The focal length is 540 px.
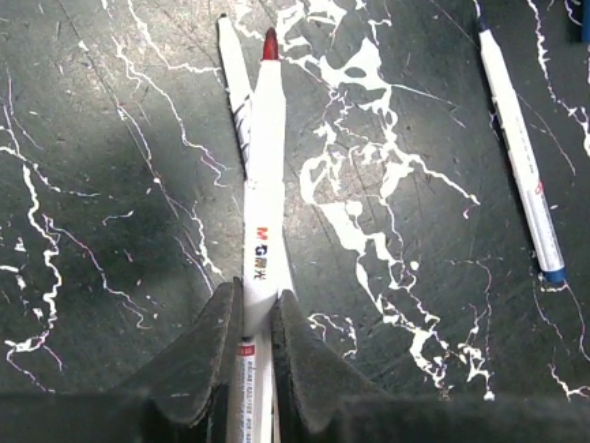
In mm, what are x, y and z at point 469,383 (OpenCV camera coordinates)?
(91, 85, 282)

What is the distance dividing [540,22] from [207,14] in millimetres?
154

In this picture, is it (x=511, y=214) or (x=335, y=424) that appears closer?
(x=335, y=424)

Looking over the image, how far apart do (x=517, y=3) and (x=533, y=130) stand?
0.059 metres

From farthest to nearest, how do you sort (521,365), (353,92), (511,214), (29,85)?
(521,365)
(511,214)
(353,92)
(29,85)

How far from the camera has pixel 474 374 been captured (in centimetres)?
28.2

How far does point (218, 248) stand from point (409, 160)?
0.096 m

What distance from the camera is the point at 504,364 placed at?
286 mm

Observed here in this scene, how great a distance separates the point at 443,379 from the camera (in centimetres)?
27.7

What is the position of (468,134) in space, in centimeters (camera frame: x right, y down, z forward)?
(8.0, -4.1, 25.4)

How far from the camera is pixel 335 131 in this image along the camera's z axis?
0.776ft

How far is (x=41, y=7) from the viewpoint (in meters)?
0.196

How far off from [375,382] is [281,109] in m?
0.183

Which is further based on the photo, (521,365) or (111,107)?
(521,365)

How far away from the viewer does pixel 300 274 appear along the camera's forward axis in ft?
0.803

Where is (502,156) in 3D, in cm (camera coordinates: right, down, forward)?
(9.9, -3.1, 26.1)

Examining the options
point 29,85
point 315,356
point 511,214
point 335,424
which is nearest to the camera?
point 335,424

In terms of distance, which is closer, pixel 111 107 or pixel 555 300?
pixel 111 107

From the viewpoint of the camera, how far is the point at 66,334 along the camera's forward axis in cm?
22.1

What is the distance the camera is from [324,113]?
9.20 inches

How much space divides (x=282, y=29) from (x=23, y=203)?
0.416ft

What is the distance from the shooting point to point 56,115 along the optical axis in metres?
0.204

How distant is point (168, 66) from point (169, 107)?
1.6 centimetres
